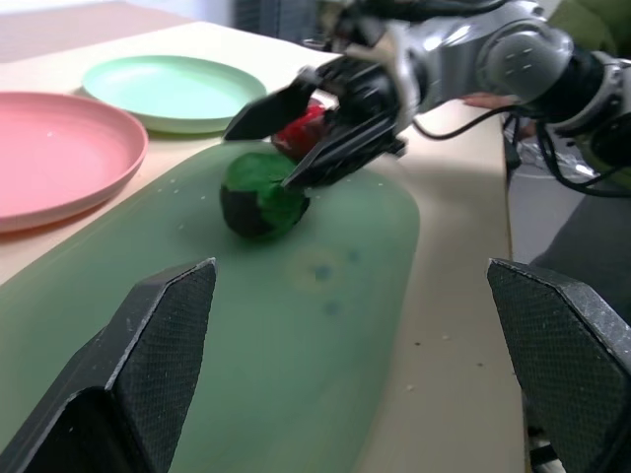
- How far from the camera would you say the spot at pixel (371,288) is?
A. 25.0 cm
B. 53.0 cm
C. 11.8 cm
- A. 25.0 cm
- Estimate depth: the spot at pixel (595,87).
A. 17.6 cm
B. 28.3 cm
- B. 28.3 cm
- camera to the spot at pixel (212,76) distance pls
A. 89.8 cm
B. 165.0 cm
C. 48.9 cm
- C. 48.9 cm
